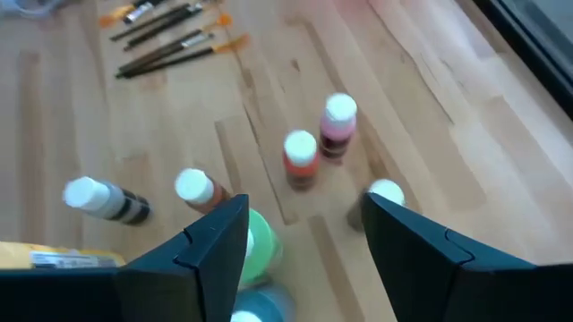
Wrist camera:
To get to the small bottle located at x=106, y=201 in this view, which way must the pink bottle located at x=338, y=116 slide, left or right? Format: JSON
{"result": "left"}
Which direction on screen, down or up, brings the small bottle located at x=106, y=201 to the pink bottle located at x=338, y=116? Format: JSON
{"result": "up"}
